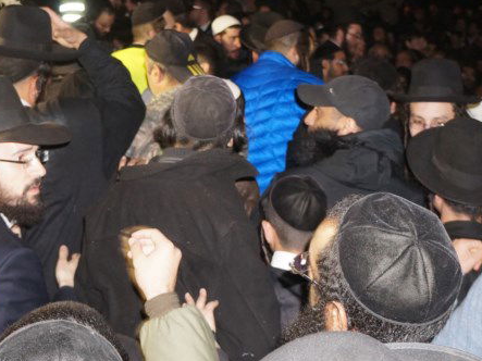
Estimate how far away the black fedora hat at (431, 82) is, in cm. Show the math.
Edges: (402, 98), (467, 98)
Real size: about 23.1 cm
Size in the image = 467 - 402 = 65 px
Focal length: about 830 px
Depth = focal length * real size / size in the image = 830 * 23.1 / 65 = 295.0 cm
